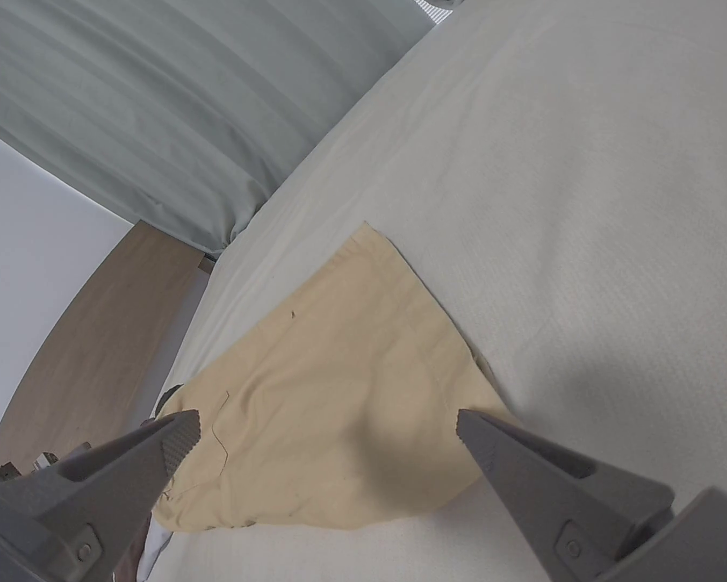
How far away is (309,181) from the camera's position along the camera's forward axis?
0.688m

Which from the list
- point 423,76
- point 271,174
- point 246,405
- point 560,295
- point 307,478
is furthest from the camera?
point 271,174

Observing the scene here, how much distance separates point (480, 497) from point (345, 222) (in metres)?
0.337

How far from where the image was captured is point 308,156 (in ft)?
3.197

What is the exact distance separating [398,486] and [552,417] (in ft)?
0.258

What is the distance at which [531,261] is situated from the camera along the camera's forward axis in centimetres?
15.1

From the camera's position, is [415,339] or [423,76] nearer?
[415,339]

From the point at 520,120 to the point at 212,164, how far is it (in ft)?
3.787

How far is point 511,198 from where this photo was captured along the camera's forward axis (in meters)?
0.183

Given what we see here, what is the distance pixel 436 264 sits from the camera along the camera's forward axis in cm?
21.0

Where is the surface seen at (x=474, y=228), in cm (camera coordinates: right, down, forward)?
(8.3, -4.5, 19.8)

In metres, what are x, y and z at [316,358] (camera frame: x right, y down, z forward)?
(-0.041, 0.059, 0.238)

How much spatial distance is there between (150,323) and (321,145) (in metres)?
0.972

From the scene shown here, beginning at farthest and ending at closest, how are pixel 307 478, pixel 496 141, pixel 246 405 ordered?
1. pixel 246 405
2. pixel 496 141
3. pixel 307 478

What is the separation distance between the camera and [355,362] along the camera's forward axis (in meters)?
0.199

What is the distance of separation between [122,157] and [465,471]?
59.46 inches

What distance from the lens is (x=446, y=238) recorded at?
0.708 feet

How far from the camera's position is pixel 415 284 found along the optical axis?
20.7 cm

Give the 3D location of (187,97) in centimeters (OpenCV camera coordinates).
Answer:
(-65.6, -74.3, 78.6)

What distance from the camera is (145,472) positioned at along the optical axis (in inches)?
2.12

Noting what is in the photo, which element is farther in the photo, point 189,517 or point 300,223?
point 300,223

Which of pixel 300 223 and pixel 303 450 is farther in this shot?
pixel 300 223

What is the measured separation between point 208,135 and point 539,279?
47.07 inches
